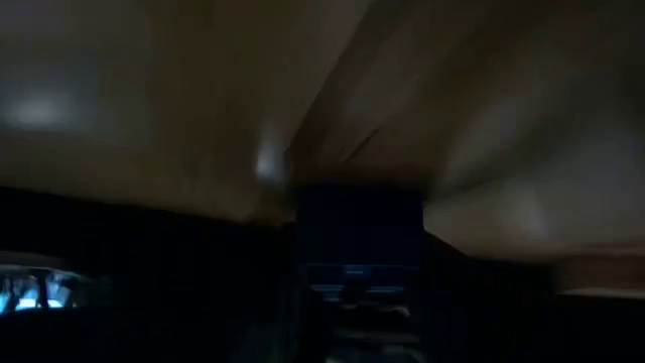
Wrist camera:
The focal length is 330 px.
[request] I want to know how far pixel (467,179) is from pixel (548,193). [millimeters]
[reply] Somewhere around 19 millimeters.
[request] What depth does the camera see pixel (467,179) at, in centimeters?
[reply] About 6.6 centimeters from the camera.
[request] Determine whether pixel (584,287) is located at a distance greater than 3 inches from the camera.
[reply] Yes.
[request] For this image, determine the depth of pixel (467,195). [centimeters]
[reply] Looks like 7.4 centimeters.
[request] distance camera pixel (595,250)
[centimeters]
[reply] Pixel (595,250) sits about 11.4 centimeters away.
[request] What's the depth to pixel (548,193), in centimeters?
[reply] It's roughly 6.9 centimeters from the lens.
